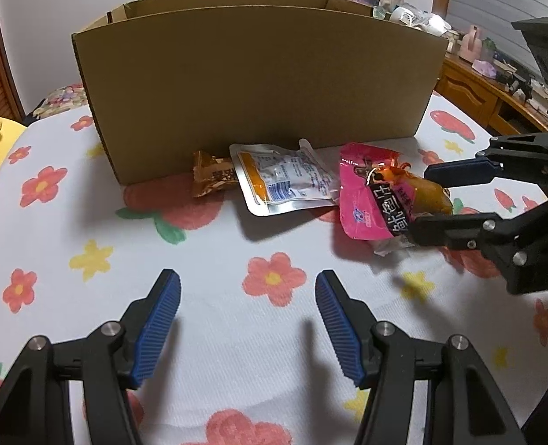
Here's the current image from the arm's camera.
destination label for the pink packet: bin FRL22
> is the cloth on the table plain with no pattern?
no, it has flowers
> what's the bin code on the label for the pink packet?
FRL22
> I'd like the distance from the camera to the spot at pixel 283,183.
17.4 centimeters
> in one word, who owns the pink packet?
unknown
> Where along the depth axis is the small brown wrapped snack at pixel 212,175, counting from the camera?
17.7 centimeters
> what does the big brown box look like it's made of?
cardboard
